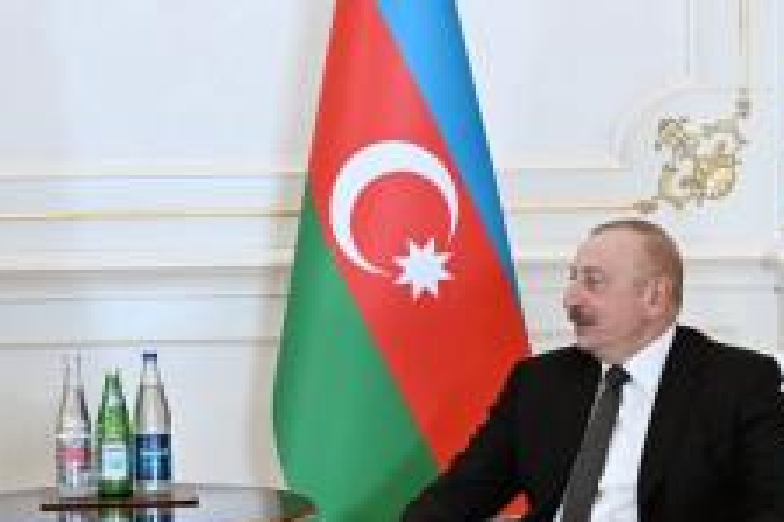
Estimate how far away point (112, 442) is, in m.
4.21
